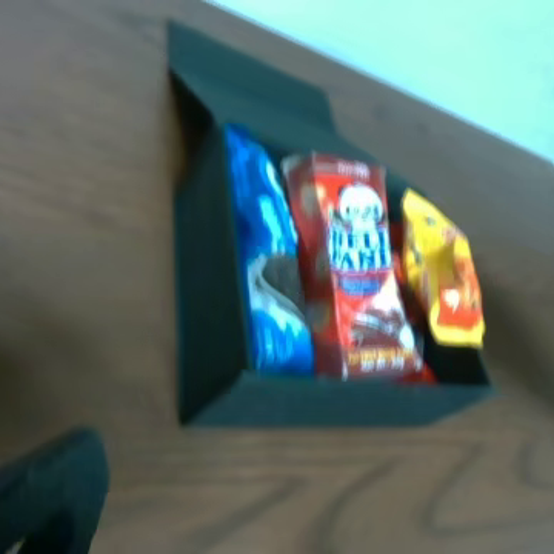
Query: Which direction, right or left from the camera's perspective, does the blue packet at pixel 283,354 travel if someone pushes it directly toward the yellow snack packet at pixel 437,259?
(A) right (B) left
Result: A
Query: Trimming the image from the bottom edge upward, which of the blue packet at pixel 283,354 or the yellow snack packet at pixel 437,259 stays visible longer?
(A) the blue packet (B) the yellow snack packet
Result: B
